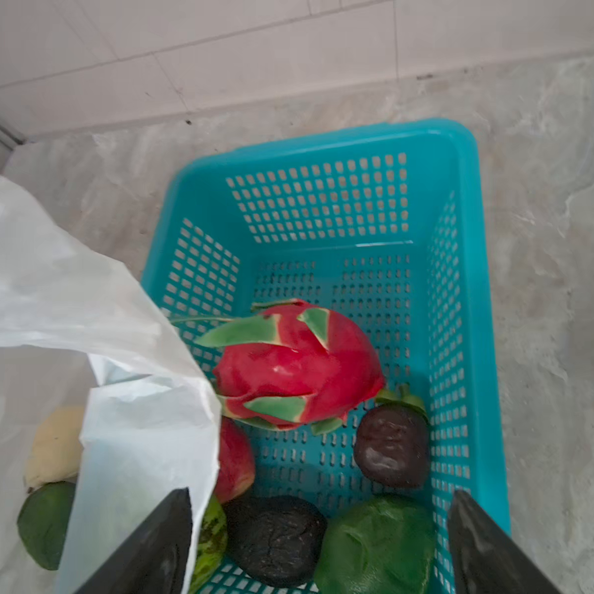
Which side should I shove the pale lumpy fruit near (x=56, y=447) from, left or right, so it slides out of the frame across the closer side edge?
right
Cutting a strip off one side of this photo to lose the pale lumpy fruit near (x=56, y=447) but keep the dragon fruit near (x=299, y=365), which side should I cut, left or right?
left
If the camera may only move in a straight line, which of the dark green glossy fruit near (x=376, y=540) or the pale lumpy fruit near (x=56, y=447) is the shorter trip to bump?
the dark green glossy fruit
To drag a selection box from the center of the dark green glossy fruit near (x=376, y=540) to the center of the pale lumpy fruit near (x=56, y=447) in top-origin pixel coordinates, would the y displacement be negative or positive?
negative
